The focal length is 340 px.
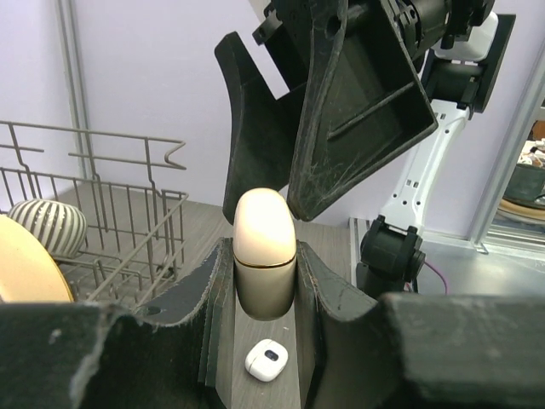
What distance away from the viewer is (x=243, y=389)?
0.39 m

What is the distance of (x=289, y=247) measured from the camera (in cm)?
11.1

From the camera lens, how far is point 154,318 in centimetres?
6.8

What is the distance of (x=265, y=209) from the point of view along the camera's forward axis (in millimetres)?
117

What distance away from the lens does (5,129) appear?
0.67 metres

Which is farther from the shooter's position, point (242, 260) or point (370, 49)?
point (370, 49)

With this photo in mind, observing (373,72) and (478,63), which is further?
(478,63)

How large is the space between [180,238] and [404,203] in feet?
1.42

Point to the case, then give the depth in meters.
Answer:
(265, 227), 0.111 meters

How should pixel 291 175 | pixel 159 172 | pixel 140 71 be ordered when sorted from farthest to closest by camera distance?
pixel 159 172, pixel 140 71, pixel 291 175

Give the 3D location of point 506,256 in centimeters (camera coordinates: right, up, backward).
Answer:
(52.8, -11.3, -75.0)

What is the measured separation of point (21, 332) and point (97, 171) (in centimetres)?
100.2

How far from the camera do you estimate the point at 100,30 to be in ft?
2.54

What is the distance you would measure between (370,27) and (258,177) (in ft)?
0.33

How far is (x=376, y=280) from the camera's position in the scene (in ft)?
1.70

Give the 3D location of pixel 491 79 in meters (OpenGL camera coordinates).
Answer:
(0.291, 0.169, -0.441)

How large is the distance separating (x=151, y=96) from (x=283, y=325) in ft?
2.06

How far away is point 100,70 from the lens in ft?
2.66
